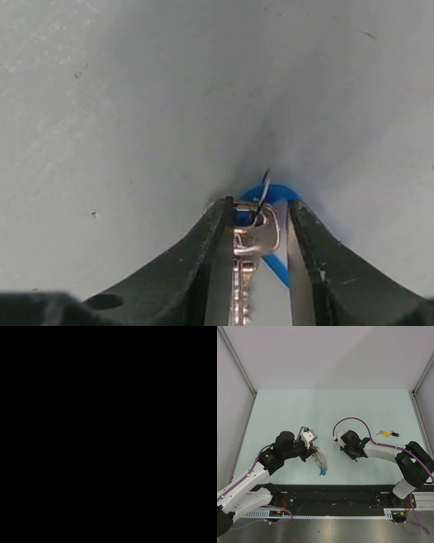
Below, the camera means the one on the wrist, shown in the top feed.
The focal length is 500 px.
Q1. tool tip to the small silver key at <246, 269>, distance please
A1. 1.1 inches

